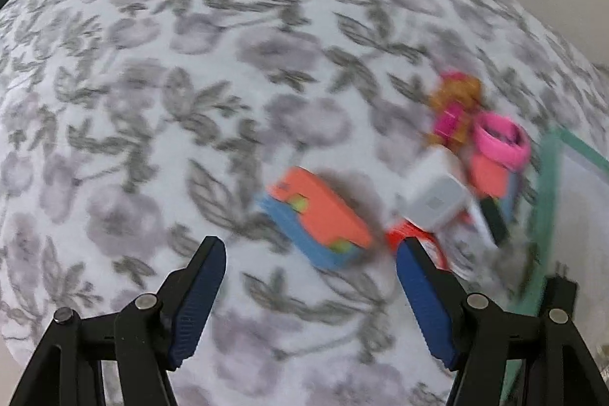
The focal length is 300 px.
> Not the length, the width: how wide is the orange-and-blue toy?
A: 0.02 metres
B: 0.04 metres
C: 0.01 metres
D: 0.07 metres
B
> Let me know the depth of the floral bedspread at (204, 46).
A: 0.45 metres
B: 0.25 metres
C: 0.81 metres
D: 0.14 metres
B
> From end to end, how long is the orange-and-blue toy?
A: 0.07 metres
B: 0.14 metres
A
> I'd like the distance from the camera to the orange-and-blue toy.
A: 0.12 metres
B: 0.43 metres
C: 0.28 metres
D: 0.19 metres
D
